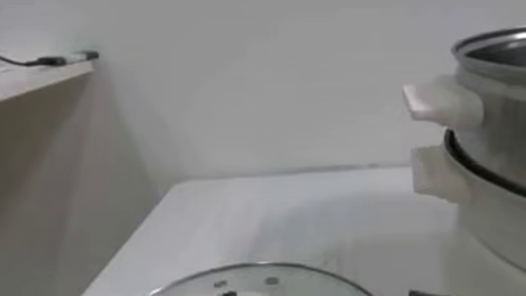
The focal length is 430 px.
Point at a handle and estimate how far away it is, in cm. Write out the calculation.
Position in the image: (441, 103)
Edge pixels: (406, 103), (482, 103)
Size in the image = 482 − 406 = 76 px
Real size ≈ 5.0 cm
Depth = focal length × real size / size in the image = 430 × 5.0 / 76 = 28.3 cm
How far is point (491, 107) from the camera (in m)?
0.260
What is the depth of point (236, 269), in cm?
46.7
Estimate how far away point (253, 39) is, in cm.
62.6
